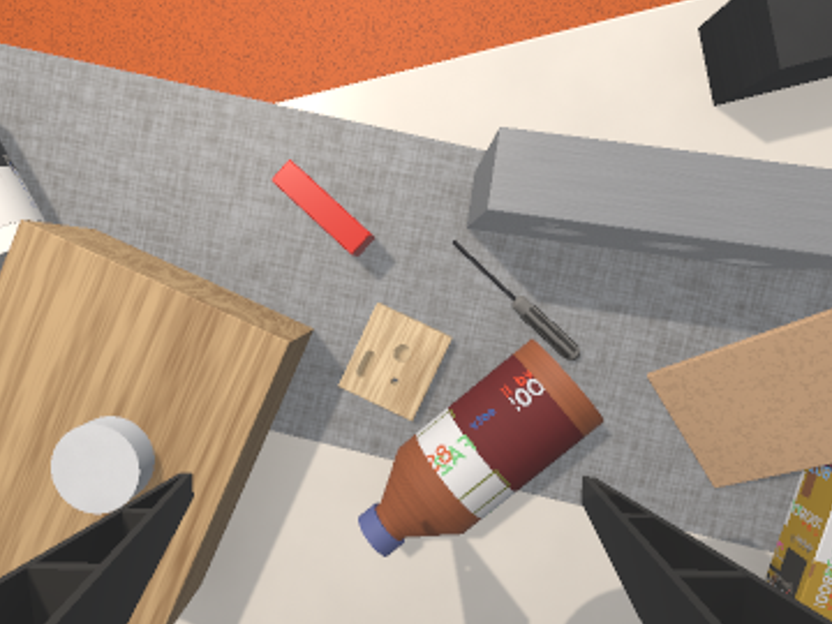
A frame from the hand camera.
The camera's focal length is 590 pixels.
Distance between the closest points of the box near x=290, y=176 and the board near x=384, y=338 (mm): 33
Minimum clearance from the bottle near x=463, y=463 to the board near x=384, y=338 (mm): 9
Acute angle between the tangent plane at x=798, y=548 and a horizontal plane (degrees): 90
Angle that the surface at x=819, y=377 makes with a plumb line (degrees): 57
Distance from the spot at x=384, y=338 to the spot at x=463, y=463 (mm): 95
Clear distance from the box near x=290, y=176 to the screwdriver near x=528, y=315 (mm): 50
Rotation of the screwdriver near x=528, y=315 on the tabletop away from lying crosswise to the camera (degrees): 43
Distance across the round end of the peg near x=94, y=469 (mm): 49
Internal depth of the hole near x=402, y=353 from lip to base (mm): 10
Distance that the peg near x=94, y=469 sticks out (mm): 18
